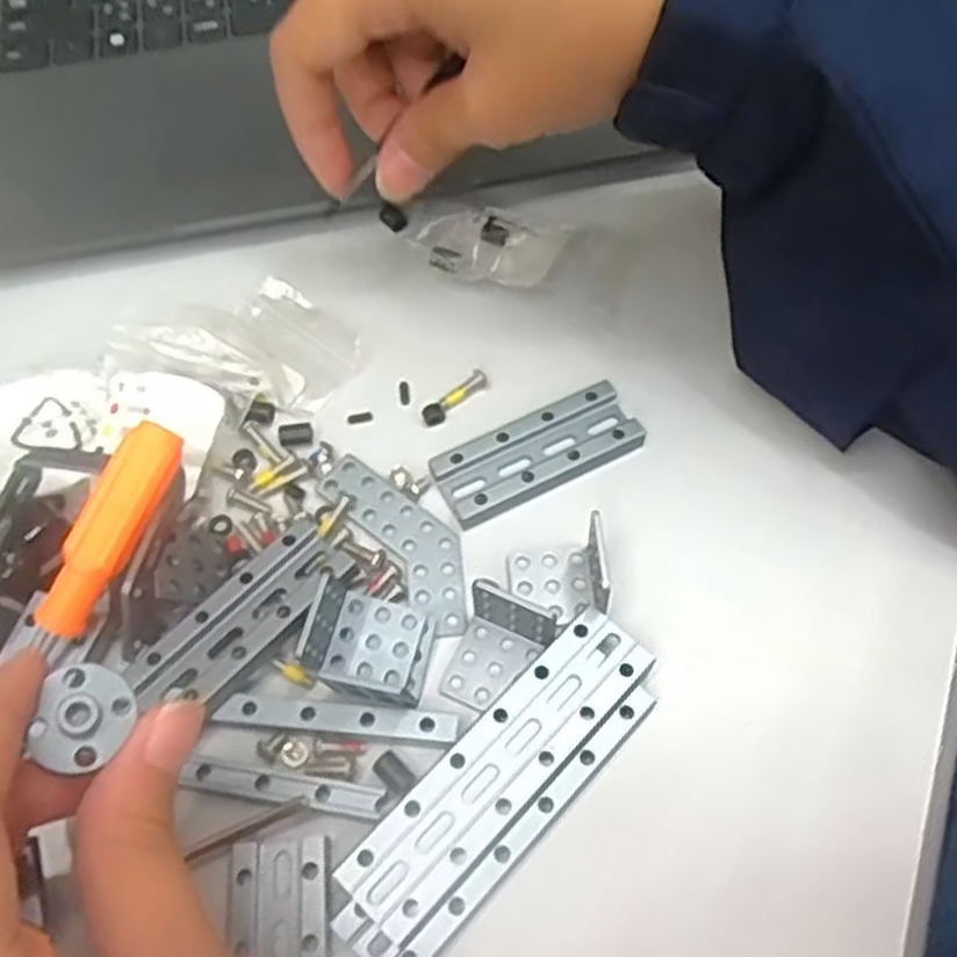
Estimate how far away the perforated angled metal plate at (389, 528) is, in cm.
27.2
